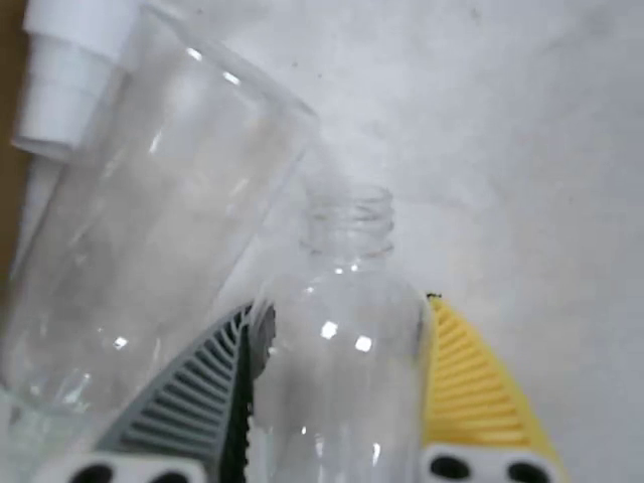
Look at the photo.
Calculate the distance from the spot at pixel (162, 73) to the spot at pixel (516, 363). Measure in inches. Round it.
5
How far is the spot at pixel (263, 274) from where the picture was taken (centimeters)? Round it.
13
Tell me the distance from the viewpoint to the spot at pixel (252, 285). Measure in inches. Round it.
5
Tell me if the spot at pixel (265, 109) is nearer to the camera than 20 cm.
yes
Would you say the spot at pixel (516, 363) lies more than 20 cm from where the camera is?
no
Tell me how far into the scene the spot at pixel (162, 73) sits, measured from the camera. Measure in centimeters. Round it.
12
